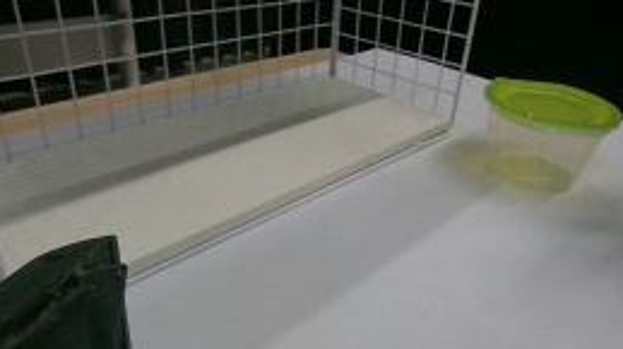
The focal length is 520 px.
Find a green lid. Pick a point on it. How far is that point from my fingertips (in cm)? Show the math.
Where the fingertips would meet: pixel (376, 275), depth ≈ 11.4 cm
Green lid: pixel (554, 107), depth ≈ 42.7 cm
Ahead = object depth − fingertip depth = 42.7 − 11.4 = 31.3 cm
Right of the fingertips ≈ 17.3 cm
Down from the fingertips ≈ -11.8 cm
Distance = √(ahead² + right² + down²) = √(31.3² + 17.3² + (-11.8)²) = 37.7 cm
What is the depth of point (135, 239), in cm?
29.5
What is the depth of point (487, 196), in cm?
40.4
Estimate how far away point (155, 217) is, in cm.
31.4
